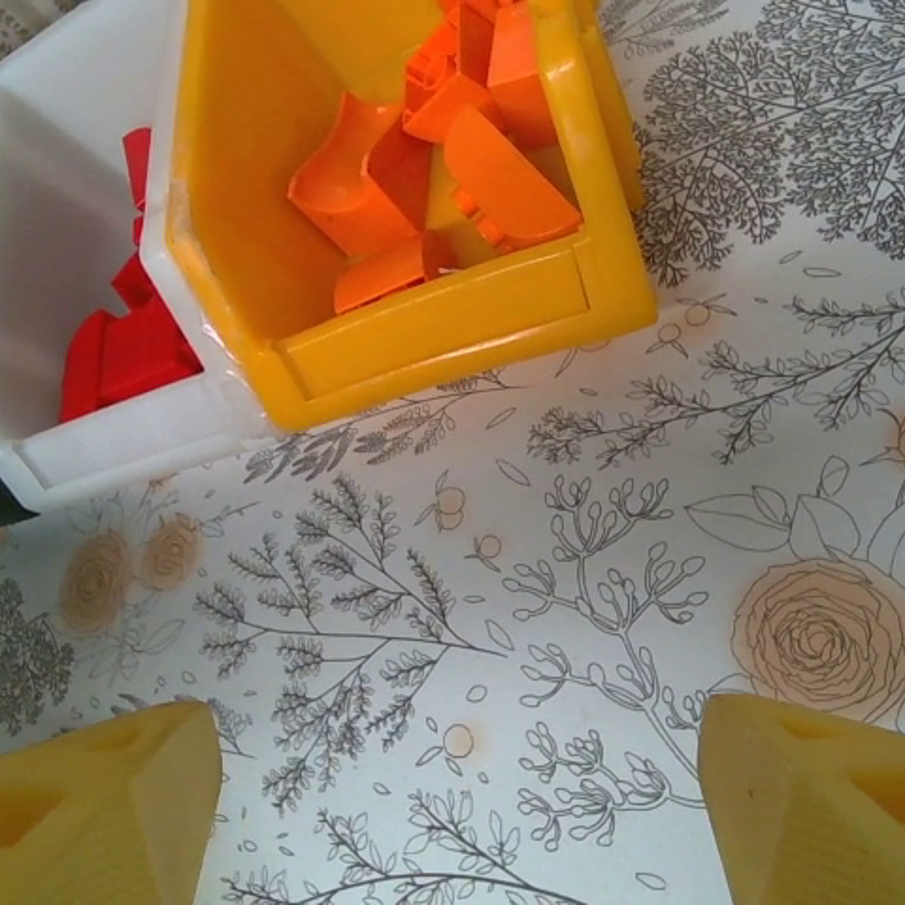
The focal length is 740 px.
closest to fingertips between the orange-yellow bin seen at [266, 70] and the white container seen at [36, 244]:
the orange-yellow bin
